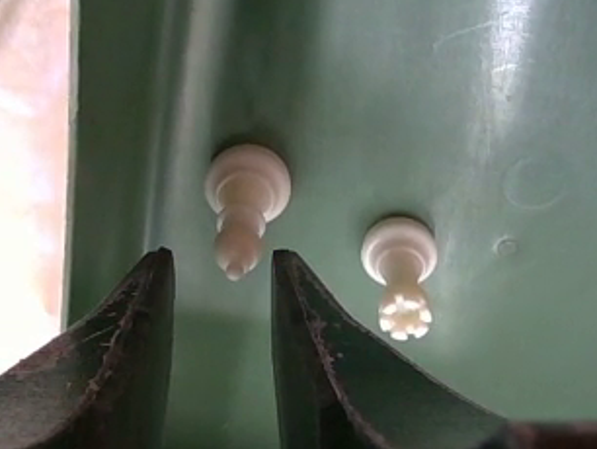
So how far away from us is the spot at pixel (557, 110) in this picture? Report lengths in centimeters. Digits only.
16.6
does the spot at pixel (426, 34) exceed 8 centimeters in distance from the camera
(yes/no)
Yes
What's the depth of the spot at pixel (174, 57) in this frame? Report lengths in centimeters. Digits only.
16.2
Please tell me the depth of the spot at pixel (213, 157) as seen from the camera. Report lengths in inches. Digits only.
6.9
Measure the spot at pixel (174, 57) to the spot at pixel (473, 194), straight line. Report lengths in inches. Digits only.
2.9
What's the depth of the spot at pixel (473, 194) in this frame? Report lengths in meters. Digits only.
0.179
